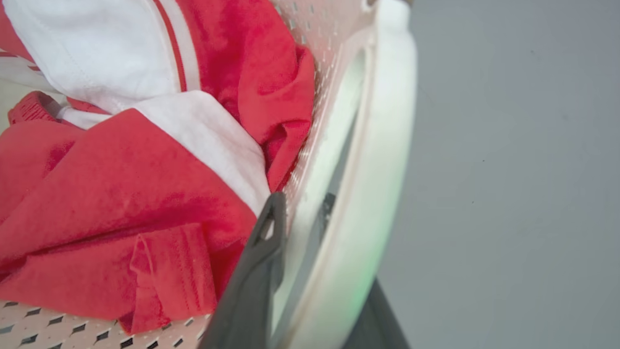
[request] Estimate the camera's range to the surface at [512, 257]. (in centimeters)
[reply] about 43.8 cm
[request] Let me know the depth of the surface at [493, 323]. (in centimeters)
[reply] about 41.6 cm
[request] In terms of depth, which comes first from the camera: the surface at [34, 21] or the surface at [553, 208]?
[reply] the surface at [34, 21]
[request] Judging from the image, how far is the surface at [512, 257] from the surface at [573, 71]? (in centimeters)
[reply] about 29.3 cm
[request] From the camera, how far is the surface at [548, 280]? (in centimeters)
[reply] about 43.7 cm
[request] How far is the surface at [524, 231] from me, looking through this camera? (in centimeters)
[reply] about 44.1 cm
